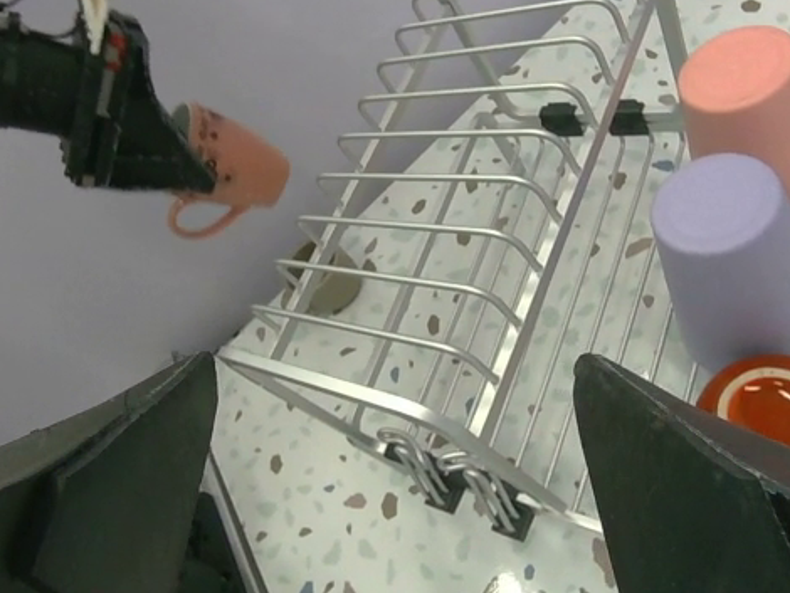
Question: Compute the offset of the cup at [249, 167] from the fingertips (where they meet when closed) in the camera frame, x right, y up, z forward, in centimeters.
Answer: [-11.2, 11.1, 34.9]

